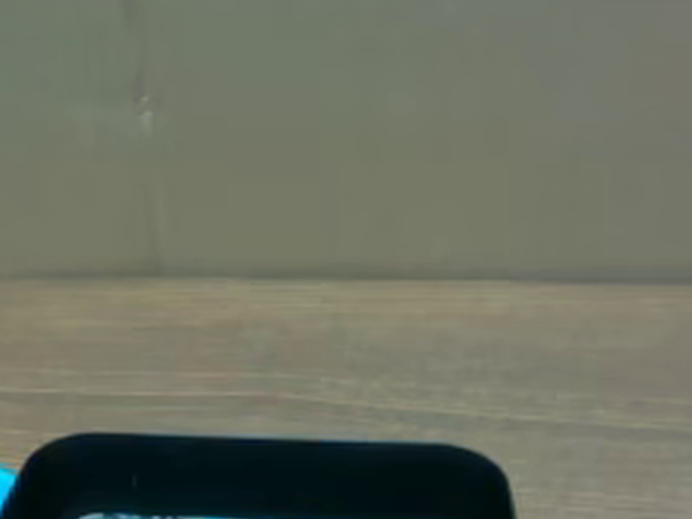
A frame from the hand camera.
Looking at this photo, what's the depth of the spot at pixel <575, 216>? (in cm)
=> 62.2 cm
Quick one: depth of the spot at pixel <661, 378>? (in cm)
=> 52.4 cm
What is the depth value of the spot at pixel <628, 19>? (in cm)
=> 57.0 cm
What's the distance from my viewpoint to the spot at pixel <248, 10>? (in cm)
=> 57.3 cm
Estimate how far from the lens the spot at pixel <687, 302> is. (in cm)
=> 60.7 cm
Say how far the spot at pixel <575, 216> is from the spot at pixel <661, 378>. (in cm)
=> 13.2 cm
